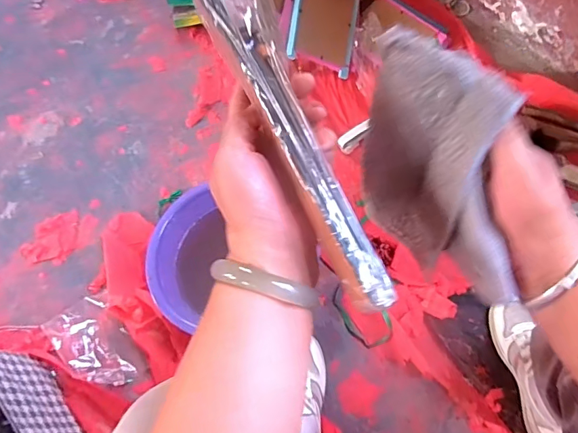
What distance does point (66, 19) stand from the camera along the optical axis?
1286 mm

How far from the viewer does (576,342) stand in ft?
0.88

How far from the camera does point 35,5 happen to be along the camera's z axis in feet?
4.32

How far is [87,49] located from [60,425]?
922 mm

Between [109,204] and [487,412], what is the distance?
0.85m

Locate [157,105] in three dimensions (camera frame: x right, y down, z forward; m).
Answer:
(-0.316, -0.276, 1.147)

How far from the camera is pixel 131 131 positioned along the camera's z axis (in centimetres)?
109.0

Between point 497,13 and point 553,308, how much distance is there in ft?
3.30

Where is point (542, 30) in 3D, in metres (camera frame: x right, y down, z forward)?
(0.582, -0.428, 0.949)

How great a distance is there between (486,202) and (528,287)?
0.07 m

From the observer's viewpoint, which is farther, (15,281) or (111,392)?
(15,281)

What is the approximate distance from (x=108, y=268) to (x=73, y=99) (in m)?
0.49

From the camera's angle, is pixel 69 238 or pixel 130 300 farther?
pixel 69 238

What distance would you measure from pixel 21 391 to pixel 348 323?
20.26 inches

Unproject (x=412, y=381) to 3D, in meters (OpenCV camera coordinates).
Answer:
(0.218, 0.287, 0.774)

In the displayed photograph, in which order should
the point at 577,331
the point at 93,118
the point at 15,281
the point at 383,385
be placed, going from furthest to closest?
the point at 93,118, the point at 15,281, the point at 383,385, the point at 577,331

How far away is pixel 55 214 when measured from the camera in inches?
40.00

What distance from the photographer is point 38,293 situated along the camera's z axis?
947 mm

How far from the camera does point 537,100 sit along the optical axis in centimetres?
92.8

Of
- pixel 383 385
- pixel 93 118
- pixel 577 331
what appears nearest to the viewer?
pixel 577 331

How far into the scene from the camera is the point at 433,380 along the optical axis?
751 millimetres

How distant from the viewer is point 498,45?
1.03 m
